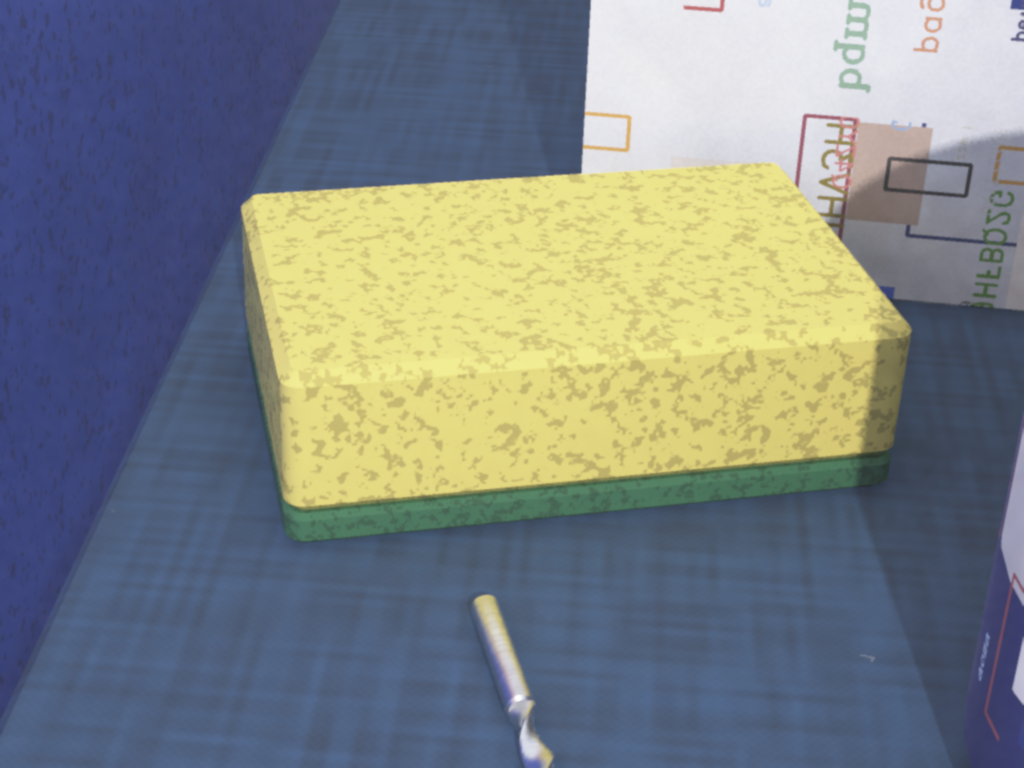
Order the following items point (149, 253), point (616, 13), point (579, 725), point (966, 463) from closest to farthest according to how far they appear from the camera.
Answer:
point (579, 725)
point (966, 463)
point (616, 13)
point (149, 253)

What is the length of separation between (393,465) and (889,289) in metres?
0.134

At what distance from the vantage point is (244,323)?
14.97 inches

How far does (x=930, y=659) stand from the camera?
0.968 ft

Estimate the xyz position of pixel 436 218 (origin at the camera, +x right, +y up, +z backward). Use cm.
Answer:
(-1.4, 3.1, -34.9)

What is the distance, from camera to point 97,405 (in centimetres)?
83.3

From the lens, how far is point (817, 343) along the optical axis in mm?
317

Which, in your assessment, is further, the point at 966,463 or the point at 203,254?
the point at 203,254

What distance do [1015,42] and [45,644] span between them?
0.700 feet

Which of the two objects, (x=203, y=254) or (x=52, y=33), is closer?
(x=52, y=33)

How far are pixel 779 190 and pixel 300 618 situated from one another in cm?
13.1

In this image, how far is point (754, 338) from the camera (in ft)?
1.035

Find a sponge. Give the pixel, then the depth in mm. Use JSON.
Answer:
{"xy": [561, 348], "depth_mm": 309}

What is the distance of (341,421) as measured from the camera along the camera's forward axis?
305 mm

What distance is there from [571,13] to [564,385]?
0.838ft

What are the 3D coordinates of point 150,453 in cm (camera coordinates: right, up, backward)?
(-6.5, -1.2, -33.8)

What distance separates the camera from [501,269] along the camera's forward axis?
1.092 feet

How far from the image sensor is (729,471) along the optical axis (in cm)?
32.8
